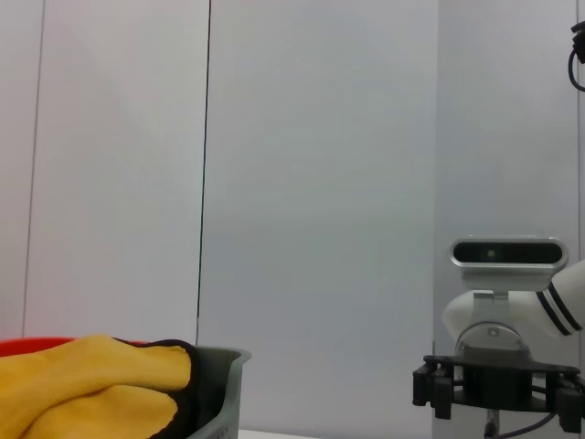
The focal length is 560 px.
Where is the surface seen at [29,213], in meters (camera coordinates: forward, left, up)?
(0.594, 0.271, 0.009)

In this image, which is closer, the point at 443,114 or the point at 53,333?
the point at 53,333

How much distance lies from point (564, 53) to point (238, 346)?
0.689 metres

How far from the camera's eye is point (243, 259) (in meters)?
0.910

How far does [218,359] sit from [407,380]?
0.425 meters

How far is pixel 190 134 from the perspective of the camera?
0.901 meters

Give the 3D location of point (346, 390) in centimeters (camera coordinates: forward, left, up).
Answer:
(86.1, -9.3, -25.9)

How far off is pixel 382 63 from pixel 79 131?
1.572 feet

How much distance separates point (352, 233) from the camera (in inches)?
34.55

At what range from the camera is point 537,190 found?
34.09 inches

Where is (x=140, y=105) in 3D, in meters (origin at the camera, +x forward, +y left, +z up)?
(0.782, 0.204, 0.163)

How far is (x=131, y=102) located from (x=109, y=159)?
9.4cm

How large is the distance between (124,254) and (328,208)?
0.324 metres

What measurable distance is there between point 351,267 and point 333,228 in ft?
0.225

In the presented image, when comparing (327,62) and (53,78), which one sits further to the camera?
(327,62)

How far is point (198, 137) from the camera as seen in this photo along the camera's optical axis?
0.921m

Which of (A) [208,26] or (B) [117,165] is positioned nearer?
(B) [117,165]

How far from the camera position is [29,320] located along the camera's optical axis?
59.6cm

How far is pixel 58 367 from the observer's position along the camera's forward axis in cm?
47.8

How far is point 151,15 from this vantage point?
0.804 metres

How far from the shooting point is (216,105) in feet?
3.076
